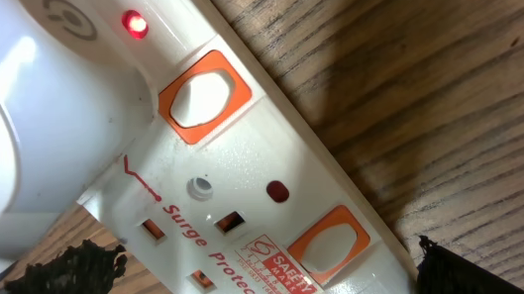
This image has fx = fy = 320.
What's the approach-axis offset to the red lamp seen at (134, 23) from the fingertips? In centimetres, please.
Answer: 0.8 centimetres
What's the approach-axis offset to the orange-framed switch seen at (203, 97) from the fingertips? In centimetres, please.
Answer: 0.6 centimetres
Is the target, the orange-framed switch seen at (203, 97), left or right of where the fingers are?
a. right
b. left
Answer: b
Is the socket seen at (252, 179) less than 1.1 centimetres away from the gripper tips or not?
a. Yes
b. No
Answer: b
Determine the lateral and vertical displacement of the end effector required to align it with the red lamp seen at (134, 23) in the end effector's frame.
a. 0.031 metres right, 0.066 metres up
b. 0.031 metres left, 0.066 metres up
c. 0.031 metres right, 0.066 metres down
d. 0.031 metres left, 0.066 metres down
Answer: b
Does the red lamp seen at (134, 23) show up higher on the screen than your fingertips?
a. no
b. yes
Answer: b
